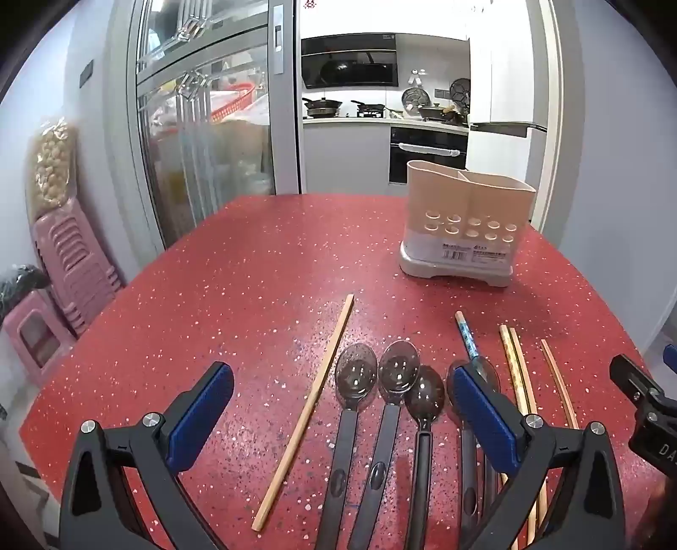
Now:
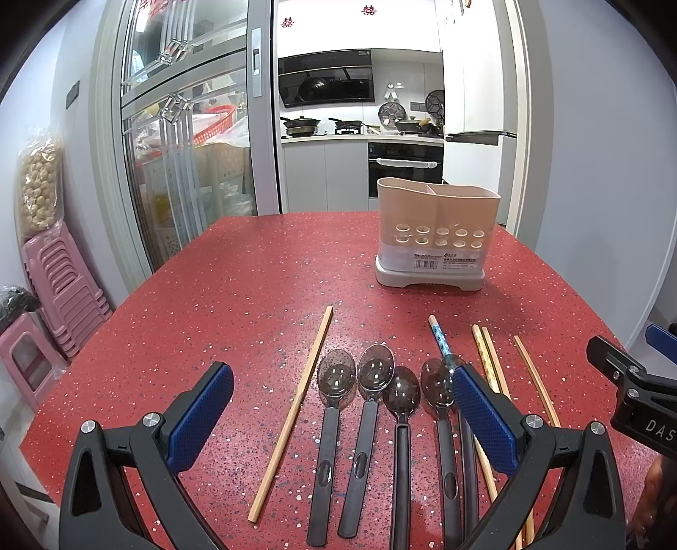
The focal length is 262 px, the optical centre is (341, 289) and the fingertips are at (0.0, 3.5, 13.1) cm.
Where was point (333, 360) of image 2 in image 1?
[353, 355]
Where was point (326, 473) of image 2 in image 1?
[339, 482]
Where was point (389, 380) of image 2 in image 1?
[413, 382]
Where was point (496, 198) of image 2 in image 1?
[531, 191]
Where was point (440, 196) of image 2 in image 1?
[474, 183]
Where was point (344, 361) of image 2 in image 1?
[364, 357]
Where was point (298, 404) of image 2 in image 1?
[312, 403]
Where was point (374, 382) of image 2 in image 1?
[396, 383]
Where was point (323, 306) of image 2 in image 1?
[343, 295]
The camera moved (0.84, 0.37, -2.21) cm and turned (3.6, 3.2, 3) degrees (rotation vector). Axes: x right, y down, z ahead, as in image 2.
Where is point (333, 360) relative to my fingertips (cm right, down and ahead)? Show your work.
Match in image 1: (353, 355)
Lens distortion: small
Without the rotation = (353, 355) rotated by (-3.6, -3.2, -3) degrees = (342, 372)
Disparity in y = 372 - 360 = 12 px
Pixels from centre = 372 - 289 = 83 px
Depth = (focal length · move down - pixels from centre · move ahead) / disparity = (262 · 0.37 - 83 · (-2.21)) / 12 = (96.94 - (-183.43)) / 12 = 280.37 / 12 = 23.4 cm
Right of the camera ≈ -0.7 cm
Down from the camera ≈ 6.5 cm
From the fingertips = (right, down, depth) - fingertips = (-0.7, 6.5, 23.4) - (0.0, 3.5, 13.1) = (-0.7, 3.0, 10.3) cm
Between the fingers? no
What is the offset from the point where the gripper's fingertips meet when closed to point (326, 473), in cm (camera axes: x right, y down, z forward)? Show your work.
Match in image 1: (339, 482)
Lens distortion: too large to triangulate
Depth by eye ≈ 14.0 cm
Right of the camera ≈ -1.0 cm
Down from the camera ≈ 12.0 cm
From the fingertips = (right, down, depth) - fingertips = (-1.0, 12.0, 14.0) - (0.0, 3.5, 13.1) = (-1.0, 8.5, 0.9) cm
Between the fingers? no
